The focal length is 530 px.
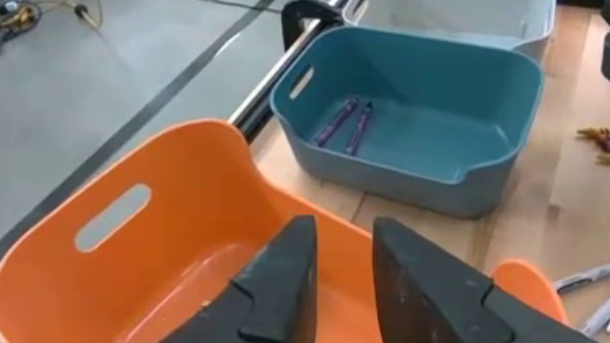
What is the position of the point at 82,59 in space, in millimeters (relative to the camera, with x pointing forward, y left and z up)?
(2325, 1003, 505)

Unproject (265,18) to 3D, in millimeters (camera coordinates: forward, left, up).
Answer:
(2377, 180, 700)

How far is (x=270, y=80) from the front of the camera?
0.546 m

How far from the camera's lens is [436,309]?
0.070 m

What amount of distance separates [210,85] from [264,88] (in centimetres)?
158.0

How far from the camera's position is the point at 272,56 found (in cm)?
215.5

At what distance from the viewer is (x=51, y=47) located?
2427 millimetres

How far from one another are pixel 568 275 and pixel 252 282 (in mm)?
371

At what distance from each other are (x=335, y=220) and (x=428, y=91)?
0.213 meters

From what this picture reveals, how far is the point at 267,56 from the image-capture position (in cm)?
215.8

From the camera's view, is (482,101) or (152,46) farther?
(152,46)

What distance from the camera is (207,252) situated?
0.423 m

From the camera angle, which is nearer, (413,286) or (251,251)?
(413,286)

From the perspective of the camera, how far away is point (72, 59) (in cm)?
233.5

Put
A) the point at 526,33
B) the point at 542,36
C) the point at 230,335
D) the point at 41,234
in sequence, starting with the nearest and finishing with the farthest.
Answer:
1. the point at 230,335
2. the point at 41,234
3. the point at 542,36
4. the point at 526,33

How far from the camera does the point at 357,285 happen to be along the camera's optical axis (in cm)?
37.1

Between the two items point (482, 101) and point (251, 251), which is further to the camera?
point (482, 101)

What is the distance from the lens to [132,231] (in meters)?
0.366

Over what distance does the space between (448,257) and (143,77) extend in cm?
222.6

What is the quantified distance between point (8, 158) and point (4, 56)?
795 mm

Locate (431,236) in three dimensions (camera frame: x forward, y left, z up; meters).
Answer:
(0.421, -0.100, -0.051)

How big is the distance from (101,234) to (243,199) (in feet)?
0.337

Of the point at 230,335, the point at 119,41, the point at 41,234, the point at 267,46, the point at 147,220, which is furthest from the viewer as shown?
the point at 119,41
